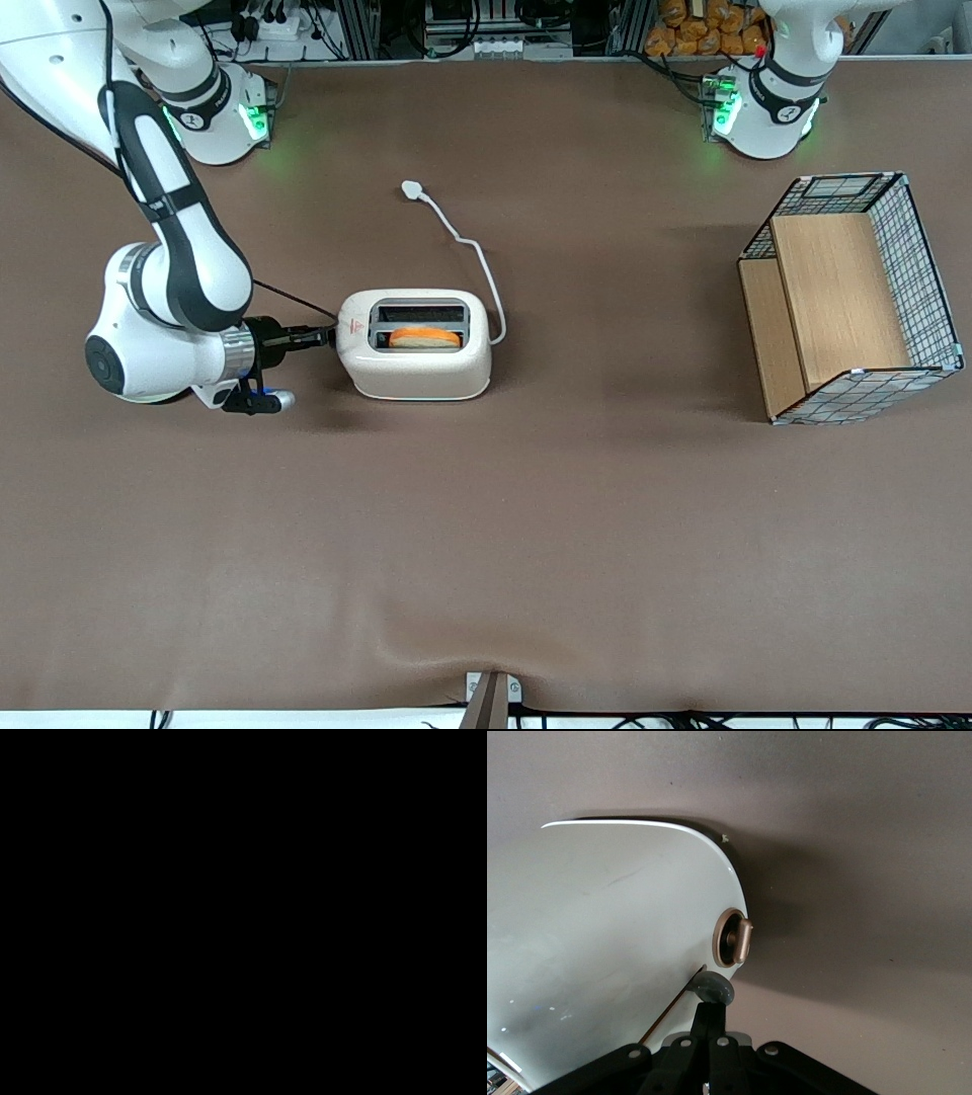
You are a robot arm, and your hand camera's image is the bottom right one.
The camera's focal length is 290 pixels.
Operator: How long is the small grey toaster button at (713, 987) at its longest point?
A. 12 millimeters B. 25 millimeters C. 52 millimeters
Robot: B.
Operator: Set the gripper width for the small grey toaster button at (713, 987): how wide is it?
Robot: 16 millimeters
Operator: From where this photo was taken, how far away is the bronze round dial at (733, 937)?
A. 192 millimeters B. 96 millimeters
Robot: A.
